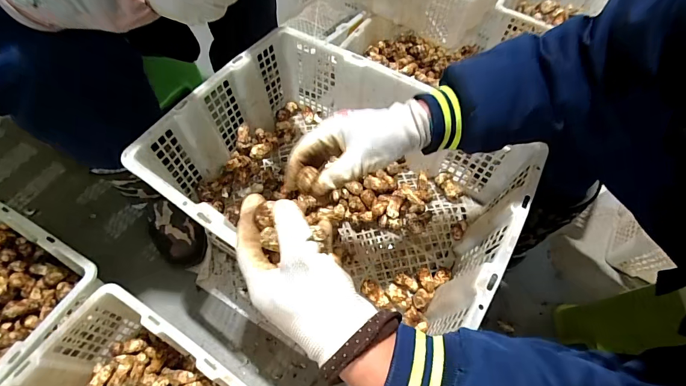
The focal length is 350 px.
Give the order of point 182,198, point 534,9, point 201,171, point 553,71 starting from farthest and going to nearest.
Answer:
point 534,9 → point 201,171 → point 182,198 → point 553,71

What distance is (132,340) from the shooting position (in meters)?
0.662

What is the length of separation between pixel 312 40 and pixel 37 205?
2.725ft

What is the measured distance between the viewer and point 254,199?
302 millimetres

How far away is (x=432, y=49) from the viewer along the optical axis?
3.819ft

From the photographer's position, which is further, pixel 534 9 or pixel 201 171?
pixel 534 9

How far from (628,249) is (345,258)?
67.8 centimetres

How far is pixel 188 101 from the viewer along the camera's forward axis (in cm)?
51.2

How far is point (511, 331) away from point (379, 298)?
1.292ft

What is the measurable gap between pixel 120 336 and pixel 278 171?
1.440 feet

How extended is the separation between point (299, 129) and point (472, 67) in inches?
15.89

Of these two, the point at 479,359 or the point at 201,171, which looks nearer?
the point at 479,359

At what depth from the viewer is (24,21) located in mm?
372

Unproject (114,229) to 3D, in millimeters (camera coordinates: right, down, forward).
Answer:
(-552, 89, 840)

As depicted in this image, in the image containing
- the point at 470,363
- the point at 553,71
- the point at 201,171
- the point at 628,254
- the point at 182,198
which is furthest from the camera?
the point at 628,254

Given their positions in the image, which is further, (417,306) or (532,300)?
(532,300)

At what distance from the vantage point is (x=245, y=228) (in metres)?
0.285

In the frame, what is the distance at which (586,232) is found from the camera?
0.880 m

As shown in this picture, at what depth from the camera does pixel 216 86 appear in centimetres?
54.6

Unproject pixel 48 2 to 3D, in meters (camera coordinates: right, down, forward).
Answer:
(-0.295, -0.192, 0.349)

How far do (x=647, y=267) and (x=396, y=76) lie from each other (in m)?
0.701

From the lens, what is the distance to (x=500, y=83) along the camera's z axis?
0.344m

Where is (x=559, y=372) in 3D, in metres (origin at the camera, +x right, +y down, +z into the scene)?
(0.135, 0.112, 0.216)
